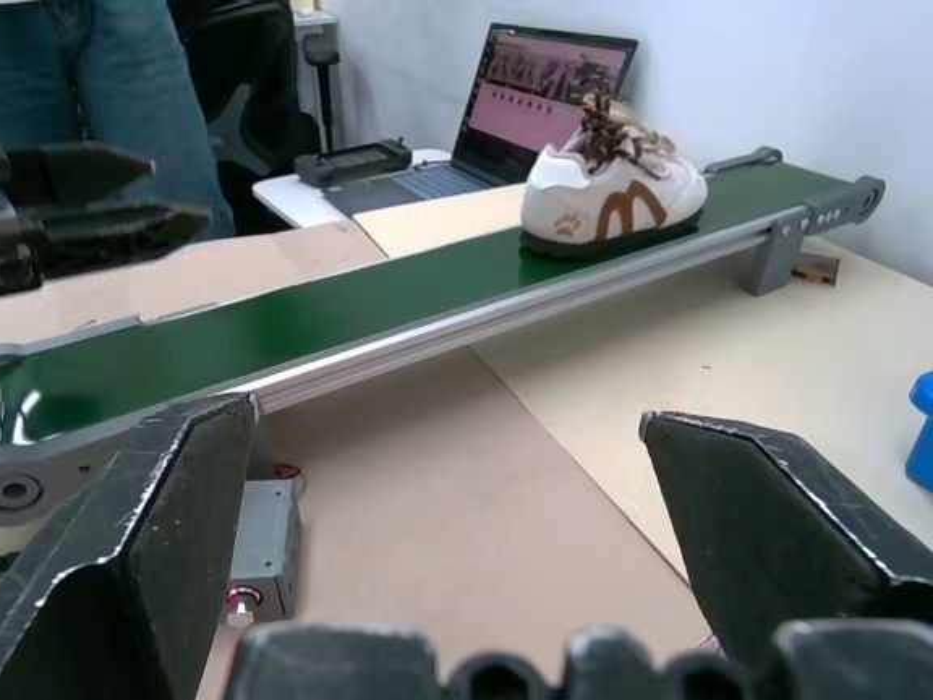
- How wide does the shoe measure in cm? Just the number.
= 10.4
